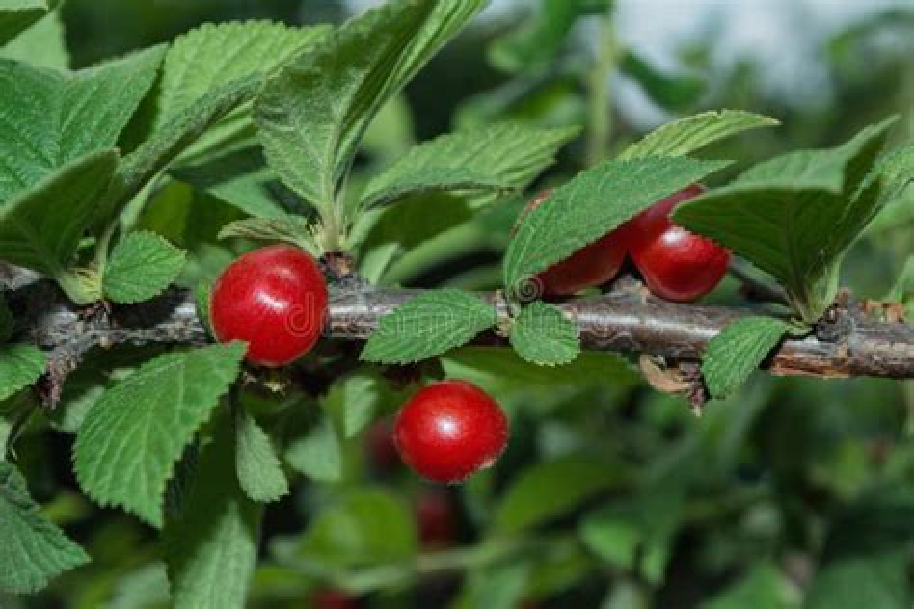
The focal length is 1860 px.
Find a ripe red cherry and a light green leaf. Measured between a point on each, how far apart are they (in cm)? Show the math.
Ripe red cherry: at (270, 305), depth ≈ 19.7 cm
Light green leaf: at (594, 209), depth ≈ 19.7 cm
Gap across the image ≈ 3.6 cm
Depth gap = 19.7 - 19.7 = 0.0 cm
Total distance = sqrt(gap across the image^2 + depth gap^2) = sqrt(3.6^2 + 0.0^2) = 3.6 cm
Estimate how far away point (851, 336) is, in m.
0.211
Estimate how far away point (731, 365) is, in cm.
20.0
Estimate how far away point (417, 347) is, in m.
0.198
